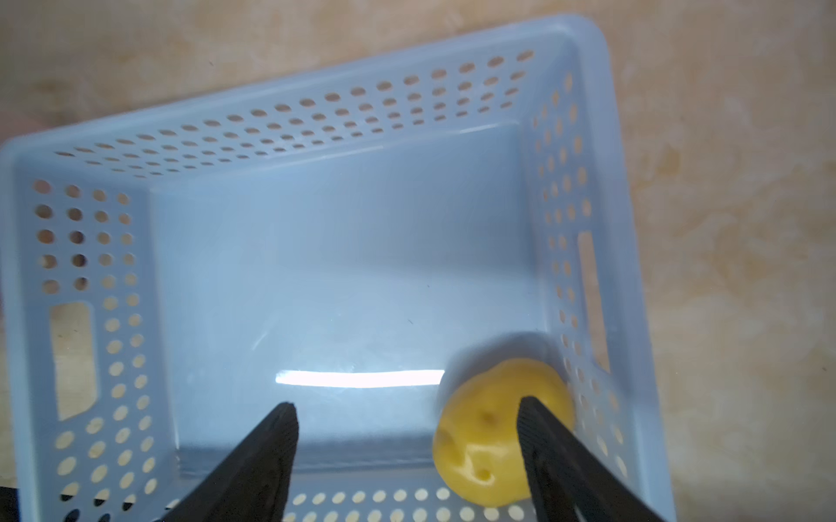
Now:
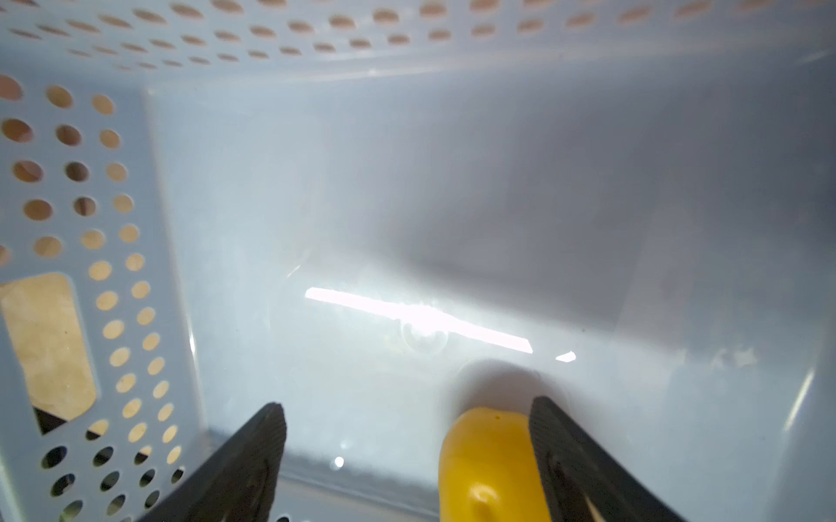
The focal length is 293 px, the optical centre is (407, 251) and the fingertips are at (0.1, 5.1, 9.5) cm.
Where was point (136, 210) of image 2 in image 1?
[137, 264]
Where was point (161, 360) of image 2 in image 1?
[145, 377]
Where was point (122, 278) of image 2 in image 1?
[123, 309]
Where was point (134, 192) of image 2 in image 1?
[136, 252]
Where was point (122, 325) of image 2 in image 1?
[120, 344]
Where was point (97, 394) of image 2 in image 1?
[97, 395]
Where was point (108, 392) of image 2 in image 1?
[105, 395]
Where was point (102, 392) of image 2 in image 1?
[101, 394]
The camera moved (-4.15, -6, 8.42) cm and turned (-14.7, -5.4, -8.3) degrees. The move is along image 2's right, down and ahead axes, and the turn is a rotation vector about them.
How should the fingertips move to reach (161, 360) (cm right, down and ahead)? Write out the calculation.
Match in image 1: (145, 377)
Lens distortion: small
Corrected for the turn = (145, 377) rotated by (14.7, 5.4, 8.3) degrees = (195, 258)
Shift in y = 258 − 360 = -102 px
Pixels from centre = 258 − 251 = 7 px
Depth = (focal length × move down − pixels from centre × move ahead) / shift = (293 × (-6) − 7 × 8.42) / (-102) = (-1758 − 58.94) / (-102) = -1816.94 / (-102) = 17.8 cm
Right of the camera ≈ -14.9 cm
Down from the camera ≈ 6.2 cm
Offset = (right, down, depth) − fingertips = (-14.9, 6.2, 17.8) − (0.1, 5.1, 9.5) = (-15.0, 1.1, 8.3) cm
Between the fingers? no
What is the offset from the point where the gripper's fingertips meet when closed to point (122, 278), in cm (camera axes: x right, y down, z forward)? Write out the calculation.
Match in image 1: (123, 309)
Lens distortion: small
Corrected for the turn = (123, 309) rotated by (14.7, 5.4, 8.3) degrees = (172, 195)
Shift in y = 195 − 278 = -83 px
Pixels from centre = 195 − 251 = -56 px
Depth = (focal length × move down − pixels from centre × move ahead) / shift = (293 × (-6) − (-56) × 8.42) / (-83) = (-1758 − (-471.52)) / (-83) = -1286.48 / (-83) = 15.5 cm
Right of the camera = (x − centre x) × depth / focal length = (122 − 407) × 15.5 / 293 = -15.1 cm
Down from the camera = (y − centre y) × depth / focal length = (278 − 251) × 15.5 / 293 = 1.4 cm
Offset = (right, down, depth) − fingertips = (-15.1, 1.4, 15.5) − (0.1, 5.1, 9.5) = (-15.2, -3.7, 6.0) cm
Between the fingers? no
